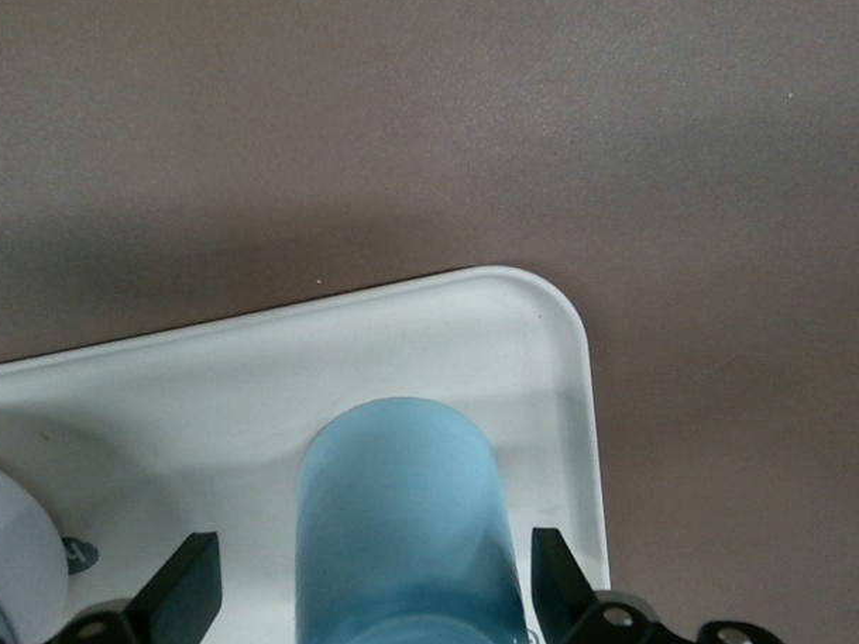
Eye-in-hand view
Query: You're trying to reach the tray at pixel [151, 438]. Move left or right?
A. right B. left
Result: B. left
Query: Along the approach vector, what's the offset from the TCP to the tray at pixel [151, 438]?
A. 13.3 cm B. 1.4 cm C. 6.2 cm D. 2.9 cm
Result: D. 2.9 cm
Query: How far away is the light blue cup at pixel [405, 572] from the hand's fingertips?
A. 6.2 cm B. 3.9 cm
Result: B. 3.9 cm
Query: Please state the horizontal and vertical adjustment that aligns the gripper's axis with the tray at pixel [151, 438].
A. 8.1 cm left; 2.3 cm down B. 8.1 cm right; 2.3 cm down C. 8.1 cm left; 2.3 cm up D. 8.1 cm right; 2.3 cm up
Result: C. 8.1 cm left; 2.3 cm up
